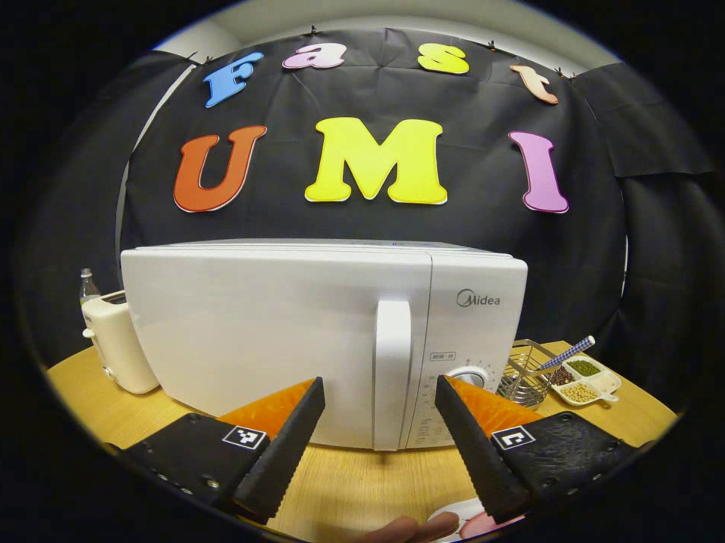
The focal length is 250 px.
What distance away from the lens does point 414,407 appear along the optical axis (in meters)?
0.16

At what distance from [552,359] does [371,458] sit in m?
0.25

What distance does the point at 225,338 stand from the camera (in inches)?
6.36

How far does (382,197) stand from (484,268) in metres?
0.43

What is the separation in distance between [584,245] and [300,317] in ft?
2.47

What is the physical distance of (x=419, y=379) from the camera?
0.503 ft

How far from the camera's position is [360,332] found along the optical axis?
15.0cm

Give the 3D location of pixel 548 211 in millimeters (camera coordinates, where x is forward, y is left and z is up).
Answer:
(476, -481, 184)

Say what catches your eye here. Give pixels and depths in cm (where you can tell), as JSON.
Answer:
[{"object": "vertical door handle", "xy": [391, 373]}, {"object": "wire basket", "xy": [526, 373]}, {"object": "bottle", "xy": [87, 286]}, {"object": "microwave oven", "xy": [329, 339], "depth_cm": 15.3}, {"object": "wooden bench", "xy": [359, 483]}, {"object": "cream toaster", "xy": [117, 343]}]

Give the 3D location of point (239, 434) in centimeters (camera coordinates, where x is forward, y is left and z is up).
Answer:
(6.6, 5.2, -7.4)

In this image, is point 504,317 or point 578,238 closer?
point 504,317

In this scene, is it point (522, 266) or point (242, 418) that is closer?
point (242, 418)

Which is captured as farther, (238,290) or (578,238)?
(578,238)

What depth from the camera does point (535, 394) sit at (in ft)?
0.75

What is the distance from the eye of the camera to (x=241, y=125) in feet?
1.70

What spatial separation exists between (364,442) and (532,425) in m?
0.17

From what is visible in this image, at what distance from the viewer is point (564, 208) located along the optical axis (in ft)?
1.52

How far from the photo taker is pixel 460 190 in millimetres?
507
